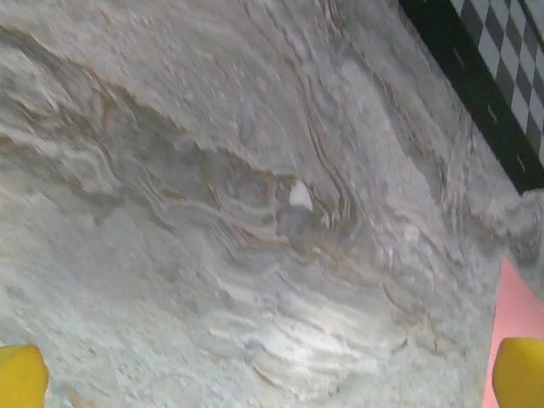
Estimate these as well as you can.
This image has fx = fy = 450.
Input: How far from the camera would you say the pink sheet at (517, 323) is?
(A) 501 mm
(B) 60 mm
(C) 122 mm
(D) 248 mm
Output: A
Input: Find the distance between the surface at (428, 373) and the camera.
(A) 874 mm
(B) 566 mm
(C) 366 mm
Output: C
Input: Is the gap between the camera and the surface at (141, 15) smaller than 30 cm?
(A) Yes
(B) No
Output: A
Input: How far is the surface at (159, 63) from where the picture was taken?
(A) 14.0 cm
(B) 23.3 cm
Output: B
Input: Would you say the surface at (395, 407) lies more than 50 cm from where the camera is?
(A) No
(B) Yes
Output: A
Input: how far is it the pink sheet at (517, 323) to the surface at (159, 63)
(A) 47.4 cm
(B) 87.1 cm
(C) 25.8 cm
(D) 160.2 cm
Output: A
